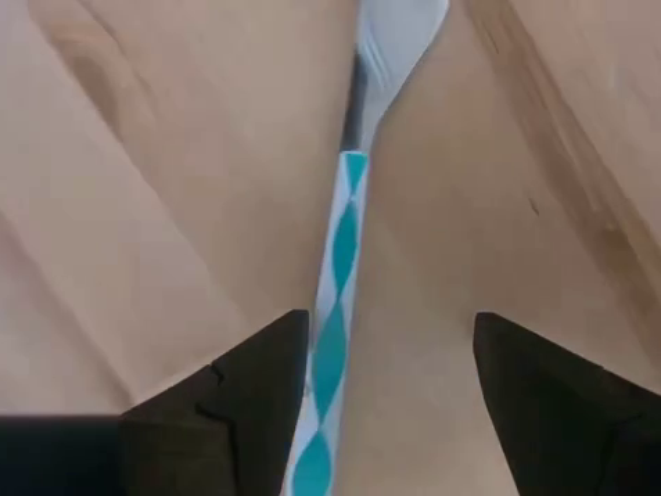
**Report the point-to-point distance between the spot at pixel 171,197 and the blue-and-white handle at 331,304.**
52 mm

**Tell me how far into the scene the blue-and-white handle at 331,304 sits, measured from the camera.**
115 mm

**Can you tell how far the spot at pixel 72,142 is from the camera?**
124 mm

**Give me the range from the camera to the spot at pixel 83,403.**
147 mm

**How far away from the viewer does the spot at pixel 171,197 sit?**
123 mm

